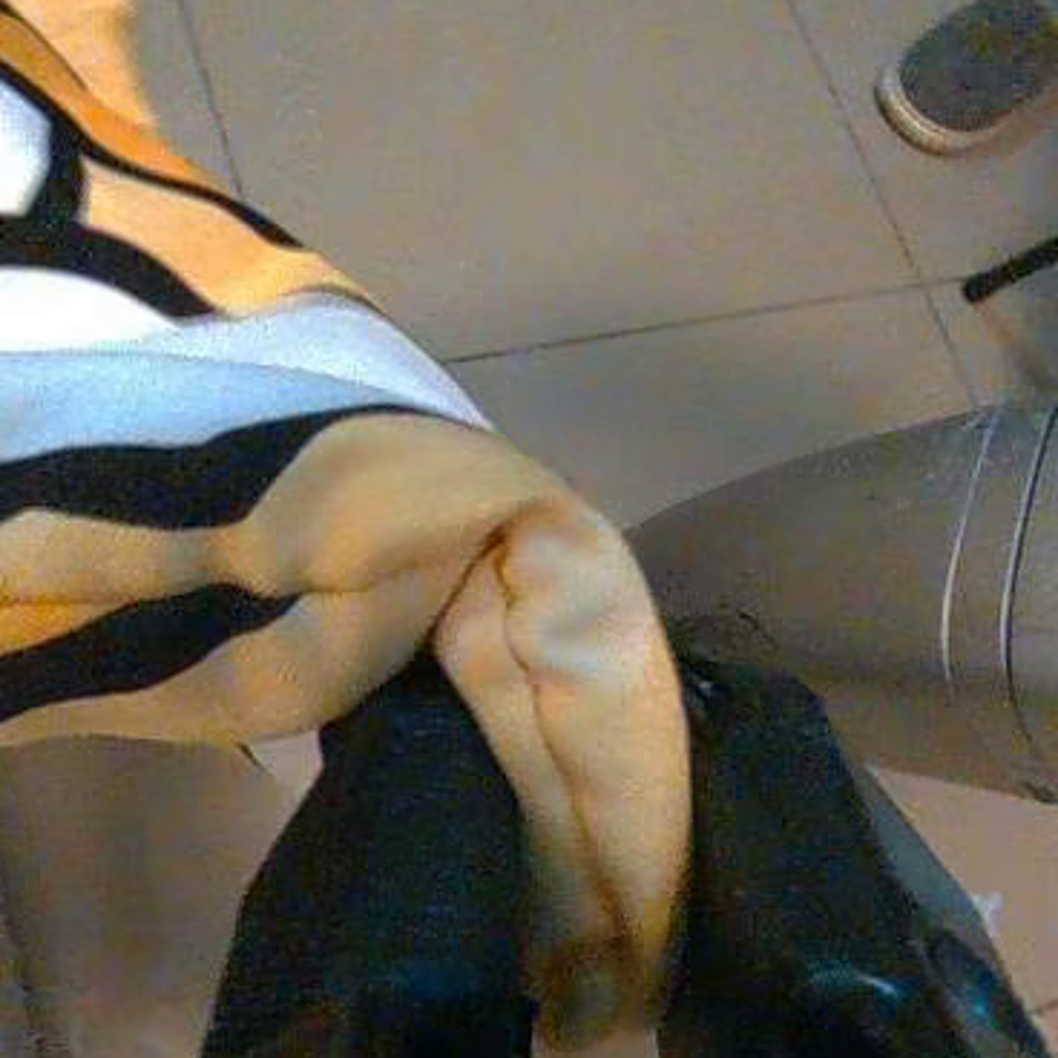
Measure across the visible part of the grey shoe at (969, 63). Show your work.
Actual size ~ 10.8 cm
Endpoints: (936, 24), (1014, 115)
Apparent size = sqrt((1014 - 936)**2 + (115 - 24)**2) = 120 px
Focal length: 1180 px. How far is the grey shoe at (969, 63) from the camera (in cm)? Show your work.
Distance = focal length * actual size / apparent size = 1180 * 10.8 / 120 = 106.2 cm
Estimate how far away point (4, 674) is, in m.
0.084
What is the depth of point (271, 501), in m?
0.077
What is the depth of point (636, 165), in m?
0.899
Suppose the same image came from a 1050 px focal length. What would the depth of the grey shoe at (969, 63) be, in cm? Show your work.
Distance = focal length * actual size / apparent size = 1050 * 10.8 / 120 = 94.5 cm
